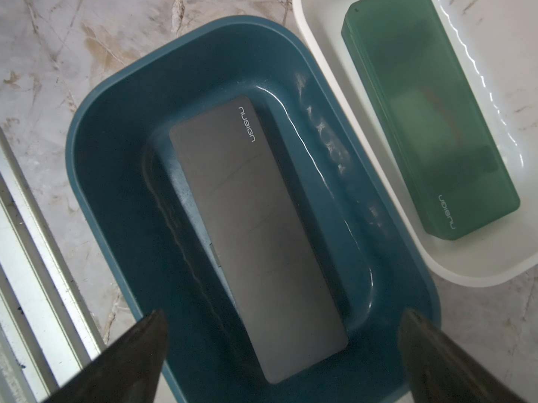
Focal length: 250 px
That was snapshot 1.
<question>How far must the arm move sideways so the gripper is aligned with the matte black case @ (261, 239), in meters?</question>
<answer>Left 0.018 meters.</answer>
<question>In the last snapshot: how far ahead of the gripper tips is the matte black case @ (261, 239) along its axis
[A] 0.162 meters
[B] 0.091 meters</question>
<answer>B</answer>
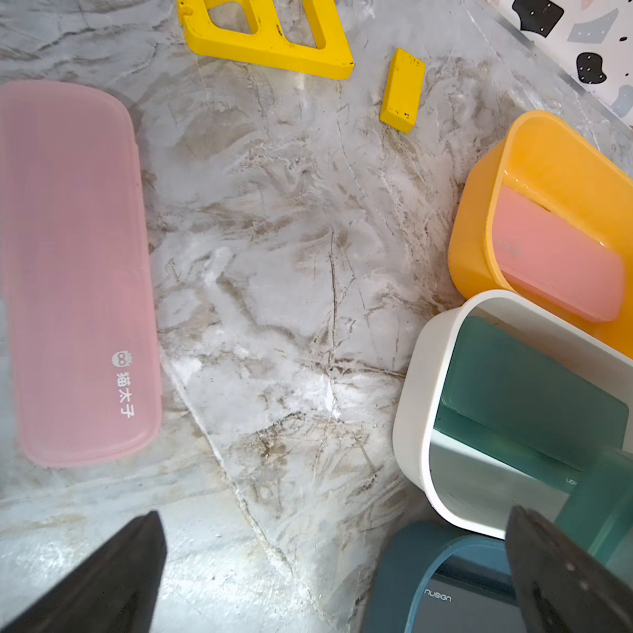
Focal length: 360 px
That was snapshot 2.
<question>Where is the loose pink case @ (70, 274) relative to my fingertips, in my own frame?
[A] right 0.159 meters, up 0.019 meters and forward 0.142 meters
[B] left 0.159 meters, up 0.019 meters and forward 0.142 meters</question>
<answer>B</answer>
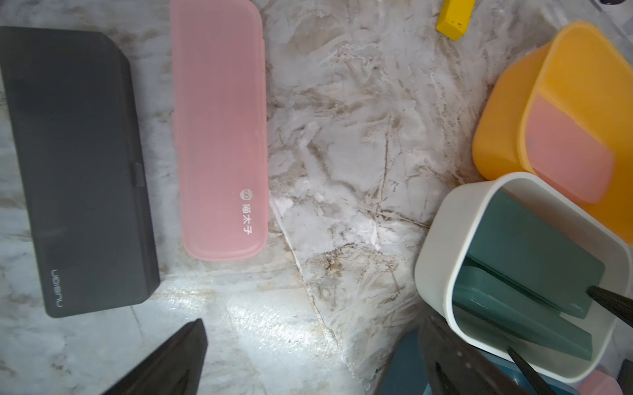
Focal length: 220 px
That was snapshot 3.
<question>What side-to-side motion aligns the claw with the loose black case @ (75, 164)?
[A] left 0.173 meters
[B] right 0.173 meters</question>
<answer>A</answer>
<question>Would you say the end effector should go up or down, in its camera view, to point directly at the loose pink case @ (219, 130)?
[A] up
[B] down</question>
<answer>A</answer>
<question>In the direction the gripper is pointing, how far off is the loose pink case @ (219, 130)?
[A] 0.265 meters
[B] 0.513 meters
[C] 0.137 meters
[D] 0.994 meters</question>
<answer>C</answer>
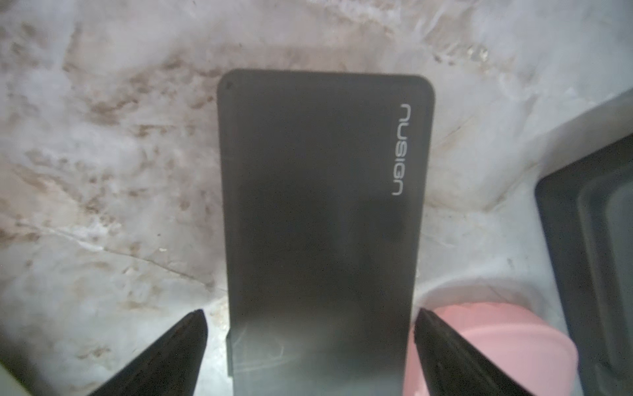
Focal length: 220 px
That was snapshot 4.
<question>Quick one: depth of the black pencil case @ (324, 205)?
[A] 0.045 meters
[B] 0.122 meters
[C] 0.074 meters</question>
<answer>C</answer>
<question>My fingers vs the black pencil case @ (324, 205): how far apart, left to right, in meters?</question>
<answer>Right 0.004 meters.</answer>
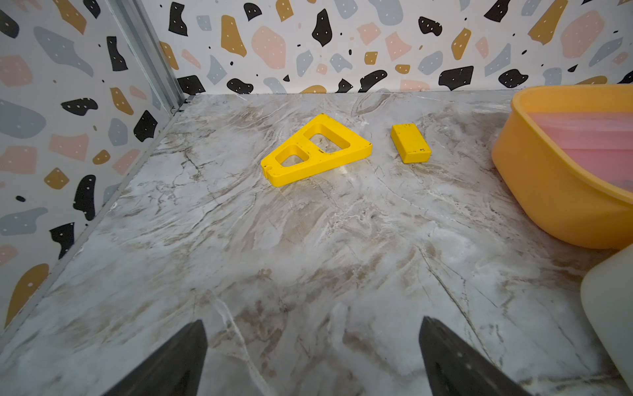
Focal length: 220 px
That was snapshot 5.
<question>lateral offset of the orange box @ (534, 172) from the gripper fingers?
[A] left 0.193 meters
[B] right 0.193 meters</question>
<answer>B</answer>
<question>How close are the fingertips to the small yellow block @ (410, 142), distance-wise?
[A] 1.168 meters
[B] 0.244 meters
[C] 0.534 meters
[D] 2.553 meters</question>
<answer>B</answer>
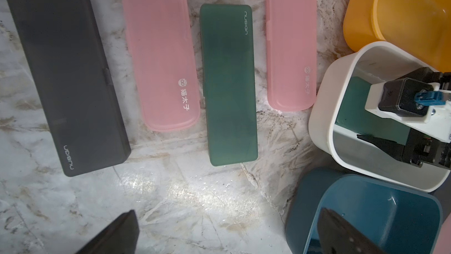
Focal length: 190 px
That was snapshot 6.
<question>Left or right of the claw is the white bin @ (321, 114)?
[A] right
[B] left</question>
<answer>A</answer>
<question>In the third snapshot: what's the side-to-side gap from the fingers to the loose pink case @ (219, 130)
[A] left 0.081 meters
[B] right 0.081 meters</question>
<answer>A</answer>
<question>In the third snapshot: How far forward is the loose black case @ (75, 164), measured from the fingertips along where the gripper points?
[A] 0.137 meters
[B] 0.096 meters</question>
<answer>B</answer>
